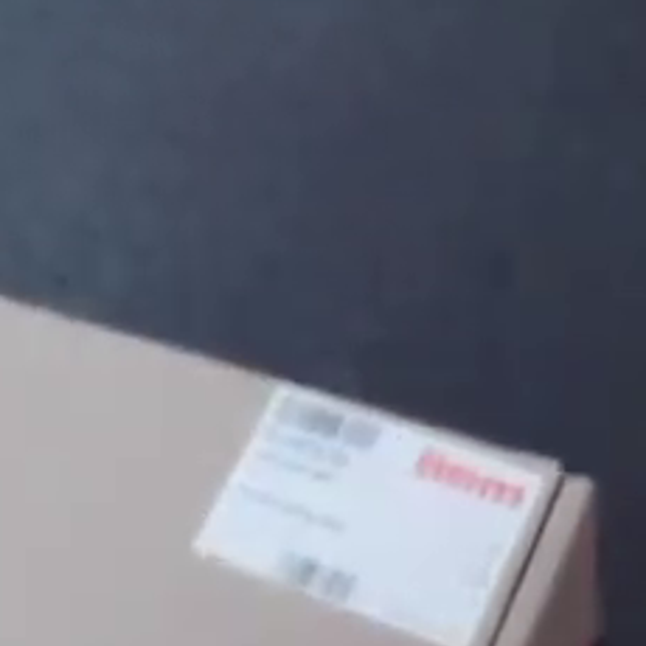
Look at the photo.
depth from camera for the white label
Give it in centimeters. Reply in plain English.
34.2 cm, roughly.
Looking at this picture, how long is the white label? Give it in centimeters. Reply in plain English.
6.6 cm.
